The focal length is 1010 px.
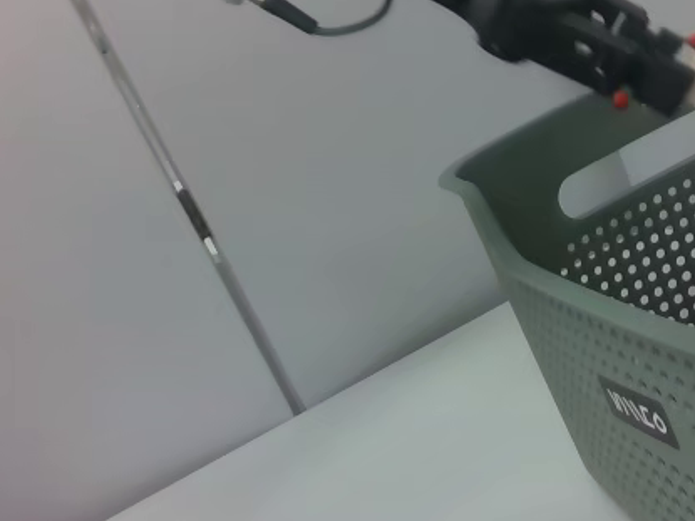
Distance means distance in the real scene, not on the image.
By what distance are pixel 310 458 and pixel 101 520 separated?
0.21 metres

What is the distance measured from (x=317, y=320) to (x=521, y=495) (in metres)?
0.30

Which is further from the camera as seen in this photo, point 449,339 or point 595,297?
point 449,339

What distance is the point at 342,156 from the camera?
2.656 feet

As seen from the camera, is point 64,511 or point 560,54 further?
point 64,511

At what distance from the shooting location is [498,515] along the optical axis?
1.884ft

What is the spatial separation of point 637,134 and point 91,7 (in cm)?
40.2

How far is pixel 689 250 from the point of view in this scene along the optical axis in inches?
23.23

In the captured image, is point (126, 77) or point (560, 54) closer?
point (560, 54)

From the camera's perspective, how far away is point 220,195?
31.43 inches

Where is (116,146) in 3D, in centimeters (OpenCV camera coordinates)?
(-17.0, -8.4, 77.5)

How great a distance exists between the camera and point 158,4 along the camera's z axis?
0.76 metres

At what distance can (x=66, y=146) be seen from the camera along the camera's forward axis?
76.8cm

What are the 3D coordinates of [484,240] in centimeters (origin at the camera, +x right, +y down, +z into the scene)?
(6.7, -1.0, 49.3)

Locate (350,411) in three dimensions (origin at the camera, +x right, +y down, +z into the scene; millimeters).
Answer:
(2, 118, 794)

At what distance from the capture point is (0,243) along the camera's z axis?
77.8 centimetres

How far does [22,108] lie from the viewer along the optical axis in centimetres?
75.6

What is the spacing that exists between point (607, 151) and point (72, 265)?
423mm

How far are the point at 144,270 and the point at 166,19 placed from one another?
0.620 feet

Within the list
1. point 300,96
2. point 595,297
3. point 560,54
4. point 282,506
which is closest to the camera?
point 595,297

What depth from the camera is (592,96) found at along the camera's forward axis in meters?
0.56

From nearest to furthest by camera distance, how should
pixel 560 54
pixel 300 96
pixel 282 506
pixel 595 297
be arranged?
pixel 595 297
pixel 560 54
pixel 282 506
pixel 300 96

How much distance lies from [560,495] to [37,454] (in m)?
0.45
